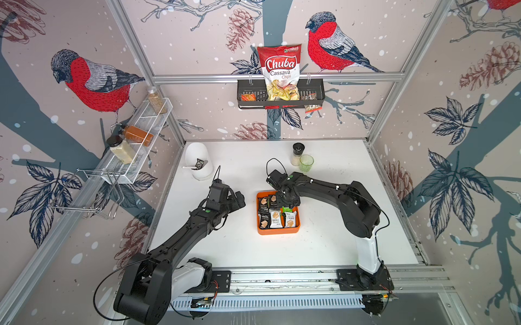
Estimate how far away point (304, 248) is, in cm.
83.1
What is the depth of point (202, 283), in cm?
63.9
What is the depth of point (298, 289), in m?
0.74
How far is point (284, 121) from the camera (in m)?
1.20
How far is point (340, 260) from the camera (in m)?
0.80
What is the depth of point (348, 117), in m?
1.18
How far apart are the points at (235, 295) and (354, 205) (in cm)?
55.2
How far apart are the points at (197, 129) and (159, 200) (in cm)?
45.7
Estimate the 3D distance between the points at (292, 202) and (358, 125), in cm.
73.5
